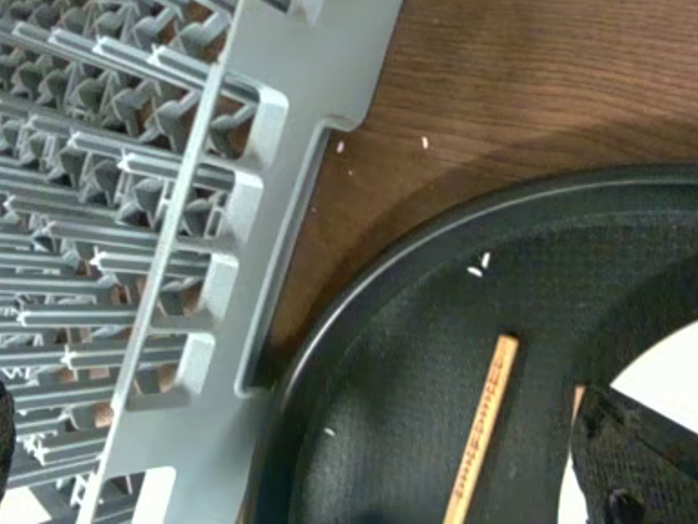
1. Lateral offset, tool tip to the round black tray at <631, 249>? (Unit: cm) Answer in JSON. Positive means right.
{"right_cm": 13.4}
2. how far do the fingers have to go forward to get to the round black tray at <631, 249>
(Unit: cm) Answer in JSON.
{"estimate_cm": 13.0}
